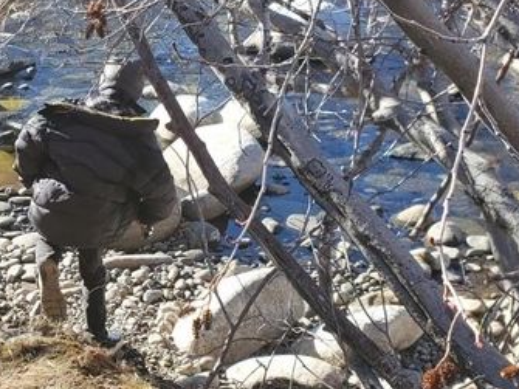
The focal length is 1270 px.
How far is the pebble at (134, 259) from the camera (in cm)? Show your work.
Endpoints: (104, 262), (173, 259)
Physical size ≈ 39.9 cm
Size in pixels = √((173 - 104)² + (262 - 259)²) = 69 px
Depth = focal length · physical size / size in pixels = 1270 · 39.9 / 69 = 734.4 cm
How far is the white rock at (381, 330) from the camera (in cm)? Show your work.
Endpoints: (358, 306), (406, 349)
Physical size ≈ 31.8 cm
Size in pixels = √((406 - 358)² + (349 - 306)²) = 64 px
Depth = focal length · physical size / size in pixels = 1270 · 31.8 / 64 = 631.0 cm
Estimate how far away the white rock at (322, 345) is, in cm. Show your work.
Endpoints: (291, 345), (346, 364)
Physical size ≈ 27.3 cm
Size in pixels = √((346 - 291)² + (364 - 345)²) = 58 px
Depth = focal length · physical size / size in pixels = 1270 · 27.3 / 58 = 597.8 cm
